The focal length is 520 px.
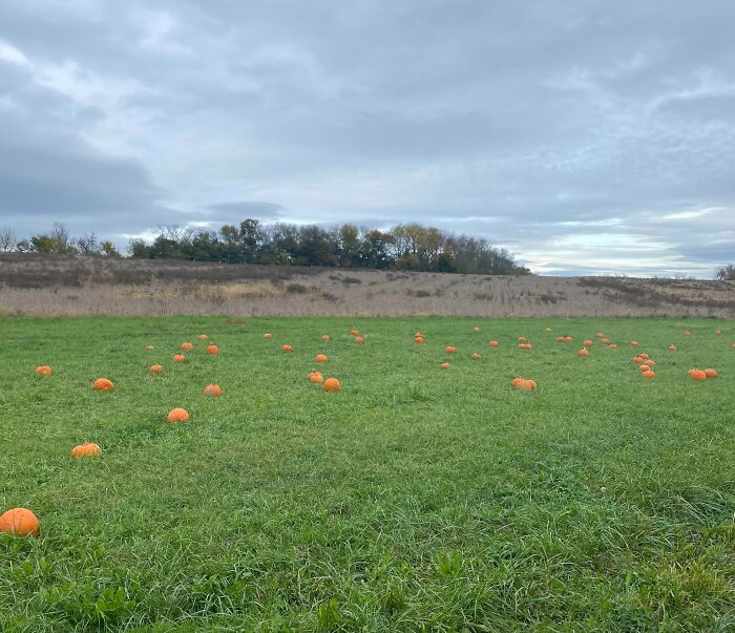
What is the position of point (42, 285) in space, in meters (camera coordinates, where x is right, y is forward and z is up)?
(-19.58, 31.08, 1.90)

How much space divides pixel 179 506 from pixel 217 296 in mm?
24626

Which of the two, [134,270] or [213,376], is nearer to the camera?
[213,376]

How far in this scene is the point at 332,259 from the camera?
58.8 metres

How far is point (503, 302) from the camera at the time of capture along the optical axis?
27.7 meters

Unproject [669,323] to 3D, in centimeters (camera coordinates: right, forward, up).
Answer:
(1265, 2161, -31)

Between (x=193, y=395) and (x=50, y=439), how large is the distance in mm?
2342

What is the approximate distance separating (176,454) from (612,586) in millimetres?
3905

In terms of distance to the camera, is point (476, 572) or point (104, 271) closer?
point (476, 572)

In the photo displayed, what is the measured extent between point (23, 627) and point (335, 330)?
14.1 meters

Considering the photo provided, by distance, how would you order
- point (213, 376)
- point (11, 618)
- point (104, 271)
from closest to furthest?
1. point (11, 618)
2. point (213, 376)
3. point (104, 271)

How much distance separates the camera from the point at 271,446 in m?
5.30

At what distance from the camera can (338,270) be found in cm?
4950

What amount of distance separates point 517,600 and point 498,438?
2742 millimetres

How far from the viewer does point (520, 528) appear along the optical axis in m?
3.64

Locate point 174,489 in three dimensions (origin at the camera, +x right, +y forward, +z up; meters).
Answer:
(-1.59, 4.25, -1.43)

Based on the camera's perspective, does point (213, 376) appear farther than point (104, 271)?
No

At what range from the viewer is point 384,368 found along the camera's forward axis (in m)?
10.1

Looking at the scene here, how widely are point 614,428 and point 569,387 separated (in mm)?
2377

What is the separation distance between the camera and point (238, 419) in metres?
6.32

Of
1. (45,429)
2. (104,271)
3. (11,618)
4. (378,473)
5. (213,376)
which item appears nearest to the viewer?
(11,618)

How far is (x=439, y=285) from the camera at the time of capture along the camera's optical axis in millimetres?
41719

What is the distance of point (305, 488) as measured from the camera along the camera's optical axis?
4.32m
